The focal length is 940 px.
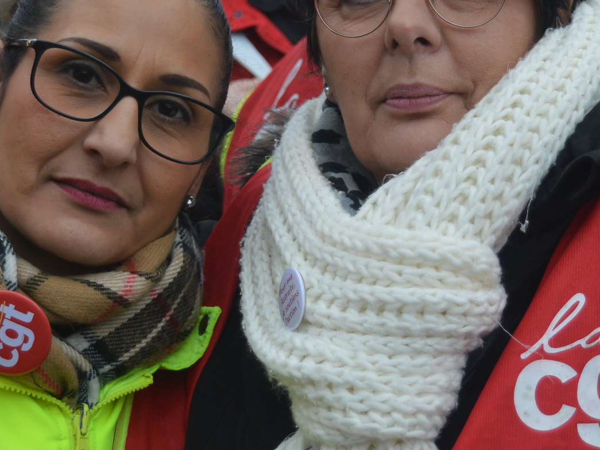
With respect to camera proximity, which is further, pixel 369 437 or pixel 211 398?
pixel 211 398

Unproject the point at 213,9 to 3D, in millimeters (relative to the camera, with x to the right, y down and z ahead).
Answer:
(-187, -467, 2015)

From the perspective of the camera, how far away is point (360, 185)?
6.01 ft

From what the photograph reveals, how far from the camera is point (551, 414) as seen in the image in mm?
1369

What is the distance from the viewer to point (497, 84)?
1.59m

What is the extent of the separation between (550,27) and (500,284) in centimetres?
54

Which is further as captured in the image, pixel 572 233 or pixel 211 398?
pixel 211 398

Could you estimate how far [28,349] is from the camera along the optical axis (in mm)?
1683

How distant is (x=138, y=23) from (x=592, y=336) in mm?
1057

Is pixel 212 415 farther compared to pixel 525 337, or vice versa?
pixel 212 415

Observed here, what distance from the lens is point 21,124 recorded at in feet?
6.08

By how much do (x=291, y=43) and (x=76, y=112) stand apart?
1.80m

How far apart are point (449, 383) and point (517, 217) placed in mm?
280

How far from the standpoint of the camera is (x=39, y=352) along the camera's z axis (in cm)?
169

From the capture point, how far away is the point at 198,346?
6.41 feet

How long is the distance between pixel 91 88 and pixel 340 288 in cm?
69

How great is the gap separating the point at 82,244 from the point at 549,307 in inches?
35.4

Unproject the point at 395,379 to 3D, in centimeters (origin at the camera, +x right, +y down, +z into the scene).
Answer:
(14, 23, 145)

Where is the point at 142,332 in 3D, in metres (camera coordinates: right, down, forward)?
(-0.31, 0.21, 1.84)

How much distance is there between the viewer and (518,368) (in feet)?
4.64

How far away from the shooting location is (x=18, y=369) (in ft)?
5.54
